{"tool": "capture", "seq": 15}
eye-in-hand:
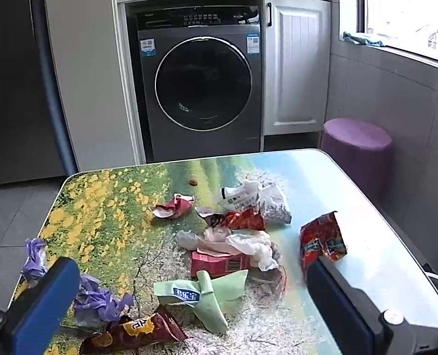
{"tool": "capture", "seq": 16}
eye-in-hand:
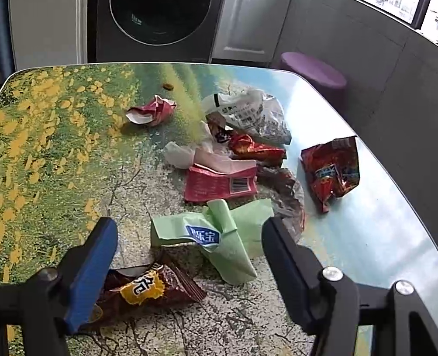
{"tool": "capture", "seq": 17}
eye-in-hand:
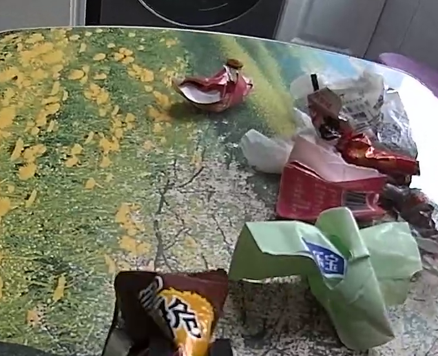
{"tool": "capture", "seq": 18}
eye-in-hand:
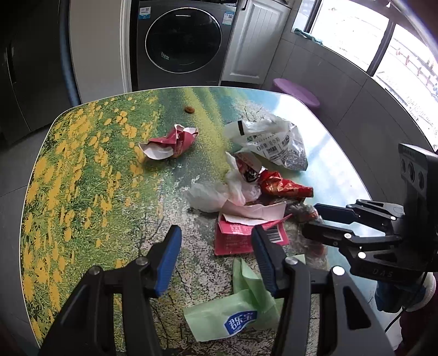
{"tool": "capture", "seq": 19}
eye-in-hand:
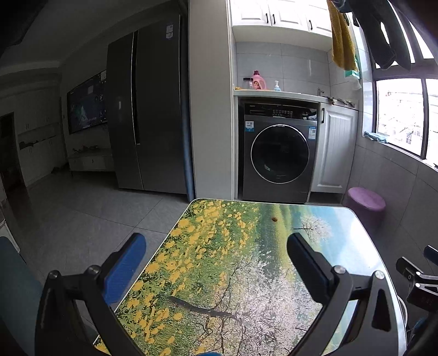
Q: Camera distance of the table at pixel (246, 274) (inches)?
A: 11.9
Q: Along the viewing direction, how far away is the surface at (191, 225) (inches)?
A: 18.1
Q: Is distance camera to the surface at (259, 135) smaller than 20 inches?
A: no
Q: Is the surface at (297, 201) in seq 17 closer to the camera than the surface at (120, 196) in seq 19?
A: yes
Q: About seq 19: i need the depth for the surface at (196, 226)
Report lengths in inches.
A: 18.1
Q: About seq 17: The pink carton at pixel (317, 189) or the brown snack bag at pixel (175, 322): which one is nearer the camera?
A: brown snack bag
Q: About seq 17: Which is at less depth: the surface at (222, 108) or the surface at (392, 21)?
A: surface at (222, 108)
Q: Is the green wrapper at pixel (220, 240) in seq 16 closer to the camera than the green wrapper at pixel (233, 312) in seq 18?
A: no
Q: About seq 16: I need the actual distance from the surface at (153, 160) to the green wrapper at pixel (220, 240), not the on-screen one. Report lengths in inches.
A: 5.1
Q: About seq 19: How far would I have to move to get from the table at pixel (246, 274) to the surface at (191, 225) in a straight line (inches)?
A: 8.5
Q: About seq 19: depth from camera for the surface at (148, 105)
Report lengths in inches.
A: 50.4
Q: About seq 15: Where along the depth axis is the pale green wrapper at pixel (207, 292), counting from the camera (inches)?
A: 10.9
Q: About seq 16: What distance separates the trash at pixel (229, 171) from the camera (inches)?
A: 10.5
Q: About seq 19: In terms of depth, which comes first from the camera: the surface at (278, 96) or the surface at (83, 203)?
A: surface at (278, 96)
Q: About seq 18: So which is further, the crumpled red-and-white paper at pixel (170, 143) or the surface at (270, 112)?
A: surface at (270, 112)
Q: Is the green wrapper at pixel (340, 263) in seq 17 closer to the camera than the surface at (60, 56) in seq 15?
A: yes
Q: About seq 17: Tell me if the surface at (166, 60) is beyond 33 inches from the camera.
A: no
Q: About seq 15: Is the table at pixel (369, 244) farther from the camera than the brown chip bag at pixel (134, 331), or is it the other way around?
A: table
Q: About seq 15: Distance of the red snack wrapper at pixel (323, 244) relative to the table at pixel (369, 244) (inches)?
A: 4.1
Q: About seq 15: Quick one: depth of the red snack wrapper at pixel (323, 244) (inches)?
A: 13.2
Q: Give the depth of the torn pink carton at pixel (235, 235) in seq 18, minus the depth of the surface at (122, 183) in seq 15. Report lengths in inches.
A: -15.6
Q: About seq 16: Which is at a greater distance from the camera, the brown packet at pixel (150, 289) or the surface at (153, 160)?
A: surface at (153, 160)
